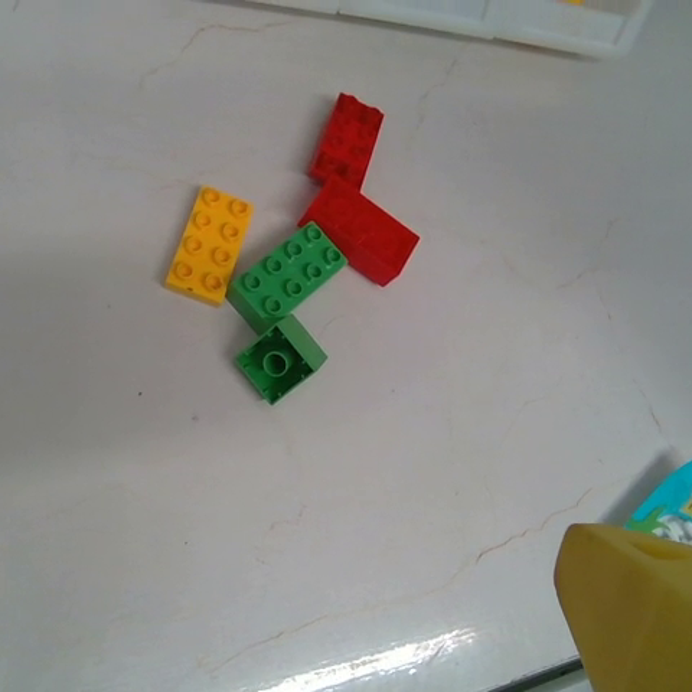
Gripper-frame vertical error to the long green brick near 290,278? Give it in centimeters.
Down: 2.8 cm
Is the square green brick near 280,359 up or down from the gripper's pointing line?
Down
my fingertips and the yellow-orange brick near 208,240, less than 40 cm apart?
Yes
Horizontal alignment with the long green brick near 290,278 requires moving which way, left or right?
Right
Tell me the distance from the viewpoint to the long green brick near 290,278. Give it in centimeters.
30.4 cm
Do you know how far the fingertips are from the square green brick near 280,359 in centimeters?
20.4 cm
